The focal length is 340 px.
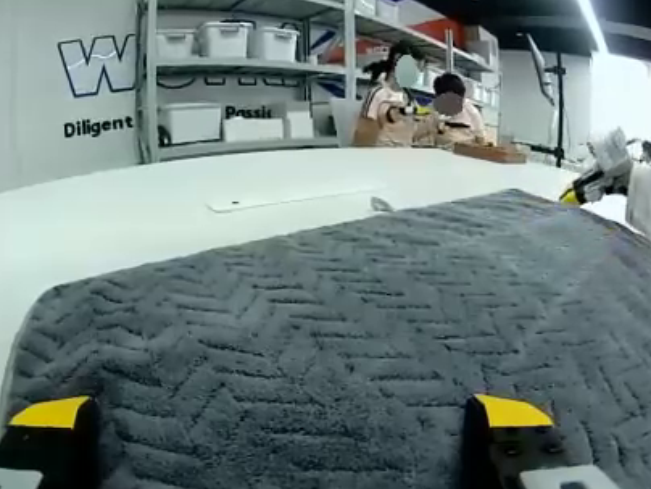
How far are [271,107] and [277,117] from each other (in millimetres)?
138

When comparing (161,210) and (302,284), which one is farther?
(161,210)

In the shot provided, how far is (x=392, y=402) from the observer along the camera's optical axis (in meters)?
0.122

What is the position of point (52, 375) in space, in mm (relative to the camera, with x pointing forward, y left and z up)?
(107, 119, -59)

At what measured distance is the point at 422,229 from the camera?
0.327 meters

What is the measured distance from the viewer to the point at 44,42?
144.7 centimetres

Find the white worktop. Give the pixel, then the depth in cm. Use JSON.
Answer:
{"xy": [157, 197], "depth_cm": 44.1}

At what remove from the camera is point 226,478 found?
0.275 feet

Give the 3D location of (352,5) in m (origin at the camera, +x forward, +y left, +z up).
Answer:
(2.246, -0.283, 1.900)

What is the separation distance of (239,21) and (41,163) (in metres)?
1.933

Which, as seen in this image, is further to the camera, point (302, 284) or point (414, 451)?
point (302, 284)

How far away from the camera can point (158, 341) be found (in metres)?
0.145

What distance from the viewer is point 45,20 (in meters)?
1.379

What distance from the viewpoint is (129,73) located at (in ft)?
6.469

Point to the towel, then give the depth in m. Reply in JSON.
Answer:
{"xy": [352, 351], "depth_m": 0.153}

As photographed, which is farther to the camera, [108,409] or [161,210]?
[161,210]

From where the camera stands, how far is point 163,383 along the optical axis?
4.70 inches

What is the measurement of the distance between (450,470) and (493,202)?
45.3 centimetres

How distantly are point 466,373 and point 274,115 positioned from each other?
298.4 cm
